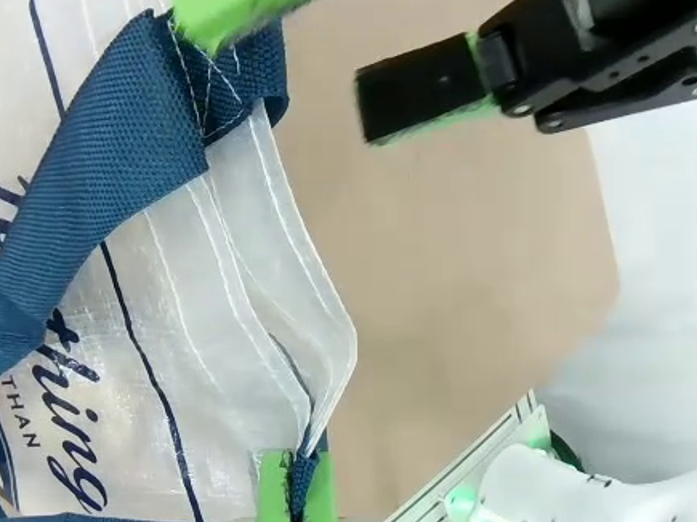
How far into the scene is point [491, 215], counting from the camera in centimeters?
58.2

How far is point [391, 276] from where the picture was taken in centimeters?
50.3

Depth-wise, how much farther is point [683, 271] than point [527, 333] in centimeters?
14.5

